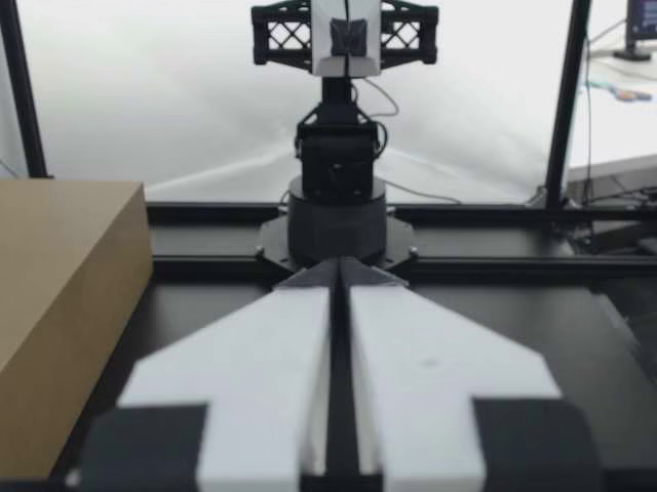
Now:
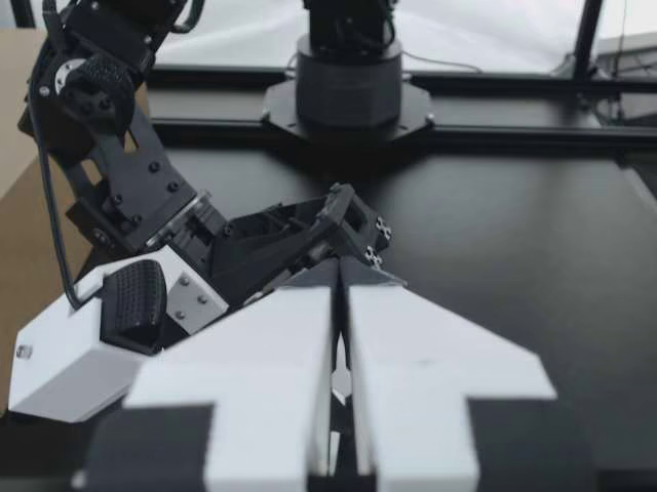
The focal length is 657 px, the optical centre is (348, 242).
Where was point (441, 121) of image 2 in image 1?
[425, 253]
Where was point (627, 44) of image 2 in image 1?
[594, 173]
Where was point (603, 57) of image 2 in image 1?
[573, 187]
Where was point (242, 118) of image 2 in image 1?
[238, 254]
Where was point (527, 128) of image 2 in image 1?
[505, 259]
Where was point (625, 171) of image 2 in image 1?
[598, 296]
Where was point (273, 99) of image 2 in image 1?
[267, 236]
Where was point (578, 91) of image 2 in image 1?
[551, 221]
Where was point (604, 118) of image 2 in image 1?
[577, 247]
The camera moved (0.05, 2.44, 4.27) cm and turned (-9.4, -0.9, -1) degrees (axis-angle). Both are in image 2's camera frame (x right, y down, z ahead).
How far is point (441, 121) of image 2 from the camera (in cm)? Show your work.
Same point in image 1: (425, 253)
Lens distortion: small
With the camera's turn undone = (425, 253) rotated by (9.4, 0.9, 1) degrees = (437, 146)
Shift in y = 146 - 121 = 25 px
Pixels from centre = 146 - 242 = -96 px
Depth = (focal length * move down - pixels from centre * move ahead) / shift = (657 * 2.44 - (-96) * 4.27) / 25 = (1603.08 - (-409.92)) / 25 = 2013 / 25 = 80.5 cm
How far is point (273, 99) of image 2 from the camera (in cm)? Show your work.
Same point in image 1: (267, 236)
Lens distortion: small
With the camera's turn undone = (267, 236) rotated by (9.4, 0.9, 1) degrees = (277, 126)
Shift in y = 126 - 99 = 27 px
Pixels from centre = 126 - 242 = -116 px
Depth = (focal length * move down - pixels from centre * move ahead) / shift = (657 * 2.44 - (-116) * 4.27) / 27 = (1603.08 - (-495.32)) / 27 = 2098.4 / 27 = 77.7 cm
